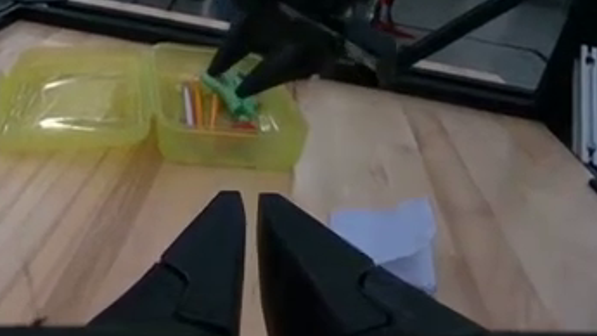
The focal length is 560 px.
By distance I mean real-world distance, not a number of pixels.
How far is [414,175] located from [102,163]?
11.84 inches

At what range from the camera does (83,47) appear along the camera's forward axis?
2.047 ft

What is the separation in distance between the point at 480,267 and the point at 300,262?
16.43 inches

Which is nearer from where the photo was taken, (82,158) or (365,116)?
(82,158)

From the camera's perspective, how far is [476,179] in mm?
600

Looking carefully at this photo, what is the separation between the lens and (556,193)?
2.008ft

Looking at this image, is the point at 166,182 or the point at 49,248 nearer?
the point at 49,248

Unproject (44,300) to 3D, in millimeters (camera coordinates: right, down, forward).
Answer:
(-154, 81, 325)

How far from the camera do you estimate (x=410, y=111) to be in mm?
726

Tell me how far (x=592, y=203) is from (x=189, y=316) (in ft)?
2.050

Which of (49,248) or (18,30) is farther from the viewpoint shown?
(18,30)

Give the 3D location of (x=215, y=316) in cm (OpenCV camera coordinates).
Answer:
(-0.9, 1.6, 6.2)

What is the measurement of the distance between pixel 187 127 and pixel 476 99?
455 millimetres

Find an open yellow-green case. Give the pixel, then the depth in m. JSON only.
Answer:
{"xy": [82, 108], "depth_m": 0.530}

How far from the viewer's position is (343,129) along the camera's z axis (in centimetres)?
64.1

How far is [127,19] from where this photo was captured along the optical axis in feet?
2.542

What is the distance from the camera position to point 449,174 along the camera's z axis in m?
0.598

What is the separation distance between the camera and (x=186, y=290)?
0.220 feet
